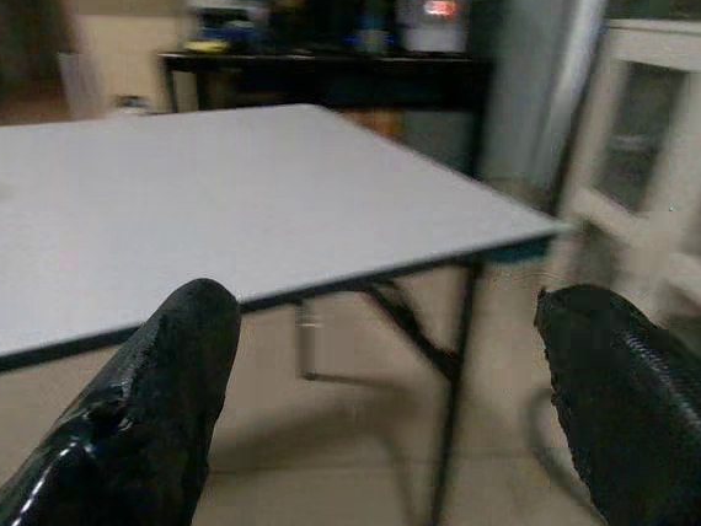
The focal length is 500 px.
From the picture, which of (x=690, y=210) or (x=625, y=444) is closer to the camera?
(x=625, y=444)

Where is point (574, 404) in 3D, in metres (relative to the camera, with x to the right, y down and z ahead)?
(0.039, 0.025, 0.085)

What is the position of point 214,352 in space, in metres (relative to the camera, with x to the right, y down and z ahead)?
(-0.024, 0.016, 0.087)

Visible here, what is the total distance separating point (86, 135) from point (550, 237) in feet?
2.376

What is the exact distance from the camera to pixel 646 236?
1.031 metres

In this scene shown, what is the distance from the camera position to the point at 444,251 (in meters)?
0.443

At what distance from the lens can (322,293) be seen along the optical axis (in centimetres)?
39.1

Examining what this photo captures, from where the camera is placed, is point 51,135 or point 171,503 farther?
point 51,135

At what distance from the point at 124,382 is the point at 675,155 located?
1117 millimetres

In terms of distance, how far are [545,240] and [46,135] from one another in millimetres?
776

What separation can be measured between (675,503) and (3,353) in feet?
1.171

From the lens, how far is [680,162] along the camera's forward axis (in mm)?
933

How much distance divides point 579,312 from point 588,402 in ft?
0.049

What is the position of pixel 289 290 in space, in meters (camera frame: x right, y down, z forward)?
(-0.046, 0.021, 0.379)

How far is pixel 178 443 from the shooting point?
0.230 ft

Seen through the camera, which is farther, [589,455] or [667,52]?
[667,52]

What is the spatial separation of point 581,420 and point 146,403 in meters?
0.069

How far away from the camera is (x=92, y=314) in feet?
1.138

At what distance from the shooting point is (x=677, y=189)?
0.942 metres

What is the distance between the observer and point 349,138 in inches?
31.40

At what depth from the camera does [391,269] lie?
416mm
